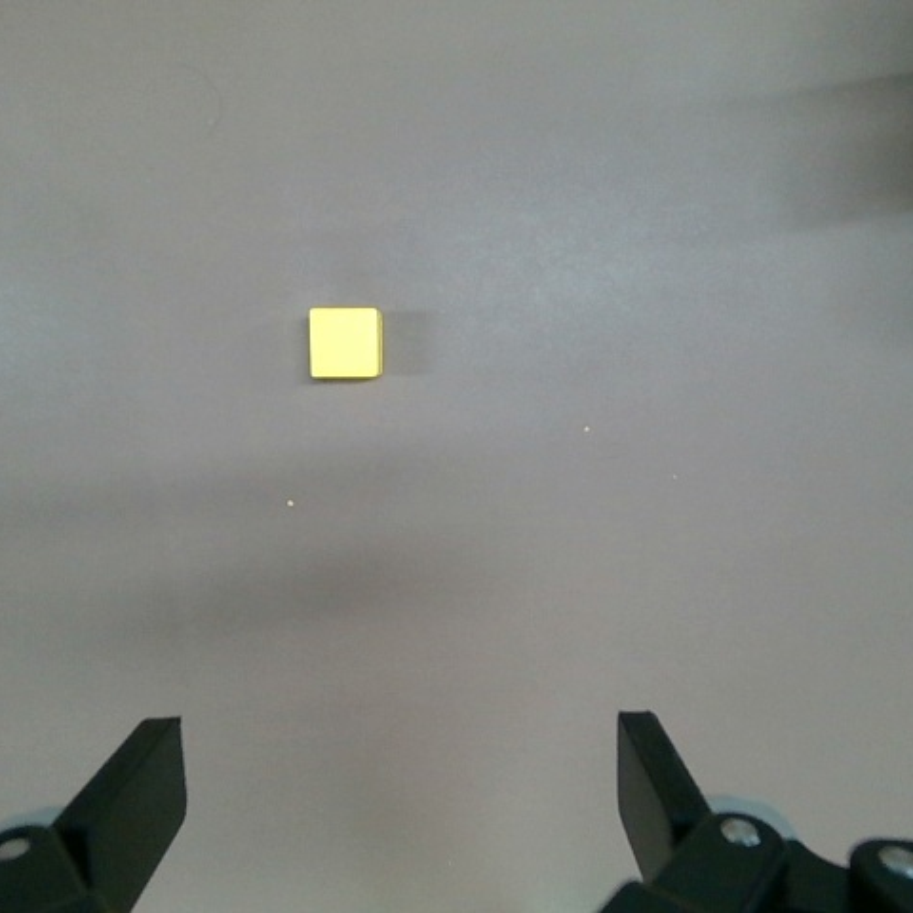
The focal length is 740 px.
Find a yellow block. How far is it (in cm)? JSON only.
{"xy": [345, 333], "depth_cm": 54.2}
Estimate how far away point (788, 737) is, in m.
0.624
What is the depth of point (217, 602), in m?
0.609
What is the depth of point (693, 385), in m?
0.583
